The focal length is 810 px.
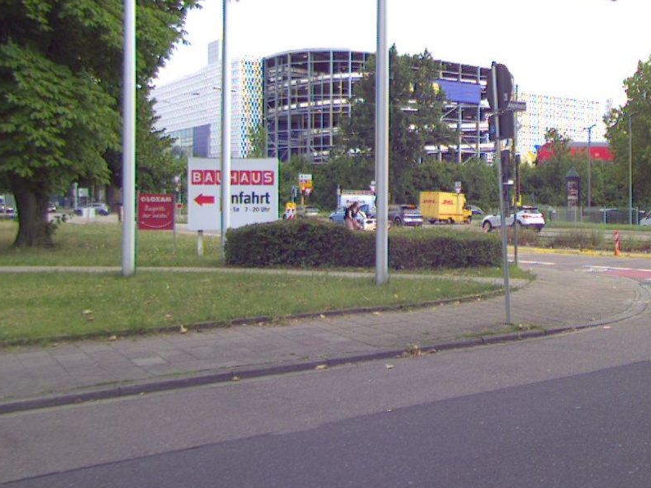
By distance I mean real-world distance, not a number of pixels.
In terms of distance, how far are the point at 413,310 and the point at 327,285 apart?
1961 mm

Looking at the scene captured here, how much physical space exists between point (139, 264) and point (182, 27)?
28.6 ft

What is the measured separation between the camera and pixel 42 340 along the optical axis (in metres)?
8.99

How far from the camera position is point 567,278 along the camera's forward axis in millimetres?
14777

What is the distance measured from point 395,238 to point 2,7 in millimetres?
10403

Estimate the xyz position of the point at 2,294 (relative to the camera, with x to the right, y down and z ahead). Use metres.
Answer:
(-4.10, 0.60, 11.17)

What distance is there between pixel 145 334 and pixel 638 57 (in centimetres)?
6628

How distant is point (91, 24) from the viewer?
21.6m

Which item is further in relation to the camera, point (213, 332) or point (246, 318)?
point (246, 318)

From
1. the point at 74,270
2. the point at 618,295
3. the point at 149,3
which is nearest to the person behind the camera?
the point at 618,295

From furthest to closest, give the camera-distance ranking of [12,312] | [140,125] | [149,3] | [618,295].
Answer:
[140,125] → [149,3] → [618,295] → [12,312]

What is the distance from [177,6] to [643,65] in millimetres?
51978

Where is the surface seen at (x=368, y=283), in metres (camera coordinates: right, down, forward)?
(0.67, 0.57, 12.31)

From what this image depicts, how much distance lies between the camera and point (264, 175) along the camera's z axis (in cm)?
2375

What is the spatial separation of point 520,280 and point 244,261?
18.4ft

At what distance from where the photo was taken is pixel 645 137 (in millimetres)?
65392

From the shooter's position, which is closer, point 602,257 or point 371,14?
point 371,14

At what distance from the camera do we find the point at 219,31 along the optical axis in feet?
58.5

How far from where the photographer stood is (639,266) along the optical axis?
1777 centimetres

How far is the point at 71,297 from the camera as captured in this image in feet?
35.6

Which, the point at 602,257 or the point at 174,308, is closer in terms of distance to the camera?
the point at 174,308

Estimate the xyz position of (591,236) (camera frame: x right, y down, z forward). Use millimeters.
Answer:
(9508, -242, 27807)

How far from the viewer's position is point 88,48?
20.0m
